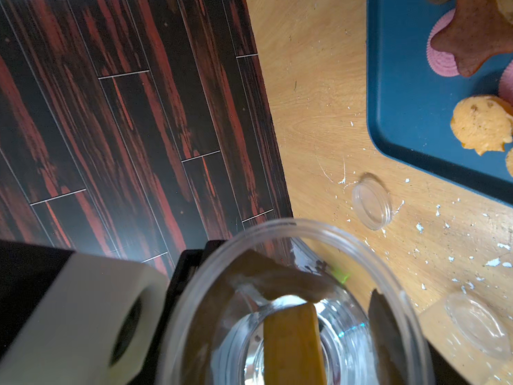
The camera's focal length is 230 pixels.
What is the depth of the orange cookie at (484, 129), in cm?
15.5
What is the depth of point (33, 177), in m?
0.54
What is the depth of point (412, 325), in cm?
7.2
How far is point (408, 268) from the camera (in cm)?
30.1
